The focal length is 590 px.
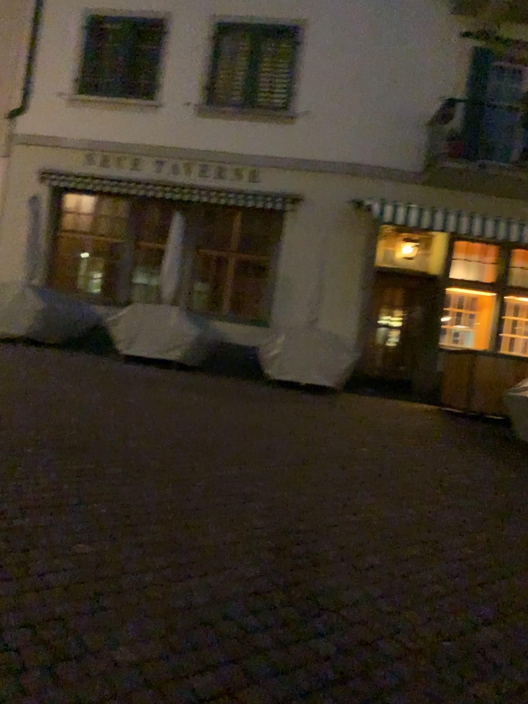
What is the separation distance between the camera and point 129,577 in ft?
8.17

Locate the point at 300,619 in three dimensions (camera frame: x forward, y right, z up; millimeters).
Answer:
(2377, 149, -1114)

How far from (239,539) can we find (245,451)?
1725mm

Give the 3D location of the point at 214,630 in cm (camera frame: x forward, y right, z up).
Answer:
(221, -18, -108)

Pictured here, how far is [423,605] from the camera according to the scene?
264 cm

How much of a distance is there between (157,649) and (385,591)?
1155 mm

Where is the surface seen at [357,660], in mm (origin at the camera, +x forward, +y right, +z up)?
(2164, 349, -1167)

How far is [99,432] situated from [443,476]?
9.23 ft

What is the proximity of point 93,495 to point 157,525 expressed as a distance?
0.50 metres

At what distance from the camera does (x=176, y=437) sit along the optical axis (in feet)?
15.9

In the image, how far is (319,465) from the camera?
15.3ft

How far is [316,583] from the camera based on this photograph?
8.87 ft

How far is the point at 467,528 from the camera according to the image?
3.73 meters

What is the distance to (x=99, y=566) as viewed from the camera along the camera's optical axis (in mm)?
2541

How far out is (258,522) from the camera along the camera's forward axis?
331 cm

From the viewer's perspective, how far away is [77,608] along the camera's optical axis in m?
2.21
